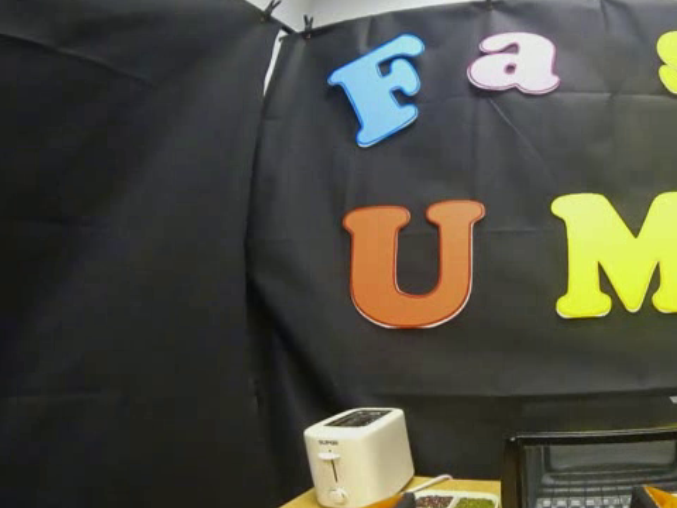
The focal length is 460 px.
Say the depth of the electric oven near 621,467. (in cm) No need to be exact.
The camera is 50 cm from the electric oven near 621,467.

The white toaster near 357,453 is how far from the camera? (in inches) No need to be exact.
Estimated at 24 in.

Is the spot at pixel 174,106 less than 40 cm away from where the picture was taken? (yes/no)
no

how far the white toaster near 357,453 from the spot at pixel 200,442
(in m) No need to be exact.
Close to 0.40 m.

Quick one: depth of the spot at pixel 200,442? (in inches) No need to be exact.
Close to 33 in.

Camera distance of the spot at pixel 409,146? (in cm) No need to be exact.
Close to 101 cm.

